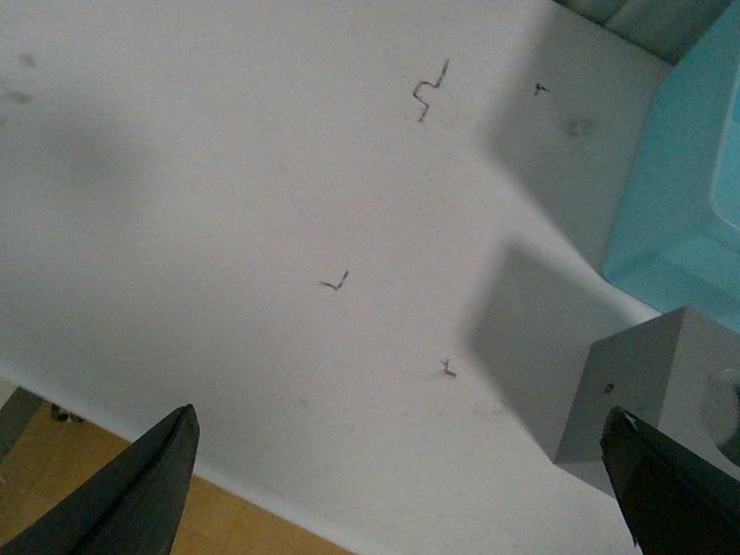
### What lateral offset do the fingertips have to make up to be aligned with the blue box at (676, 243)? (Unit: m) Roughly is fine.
0.19 meters right

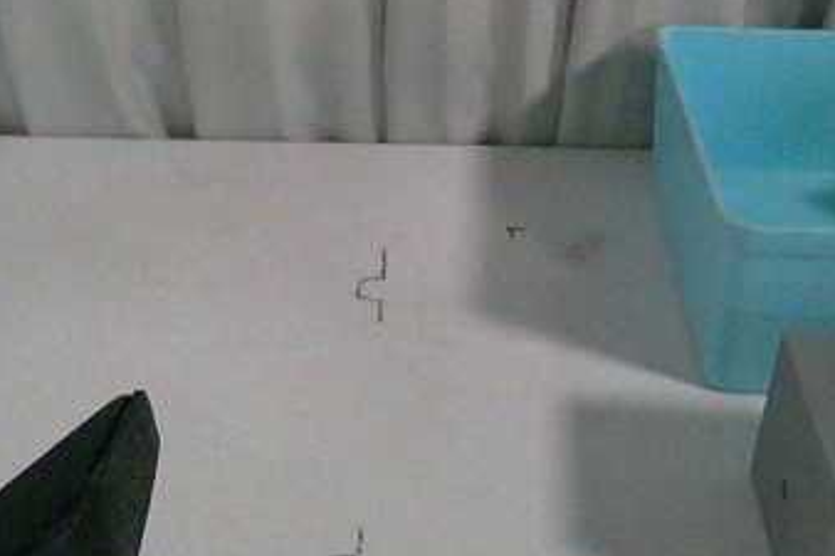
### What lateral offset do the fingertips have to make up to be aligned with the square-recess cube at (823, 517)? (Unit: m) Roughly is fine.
0.12 meters right

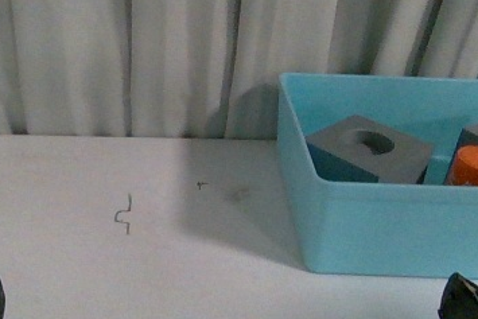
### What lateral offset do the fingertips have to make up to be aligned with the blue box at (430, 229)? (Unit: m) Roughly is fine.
0.21 meters right

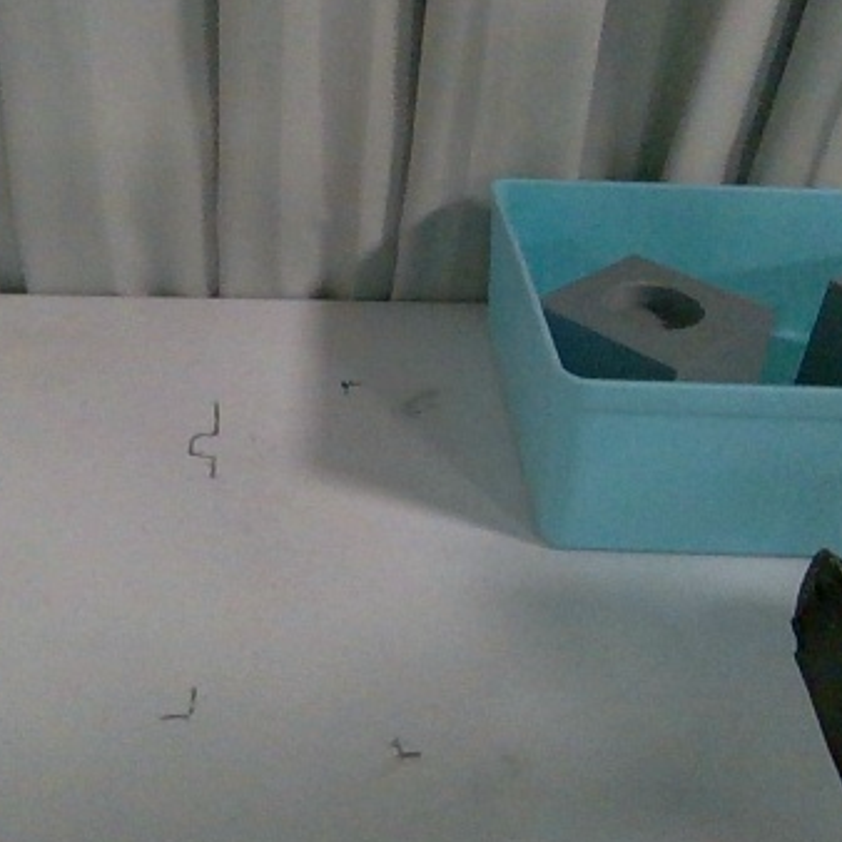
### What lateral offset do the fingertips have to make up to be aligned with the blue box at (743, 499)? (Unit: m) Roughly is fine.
0.20 meters right

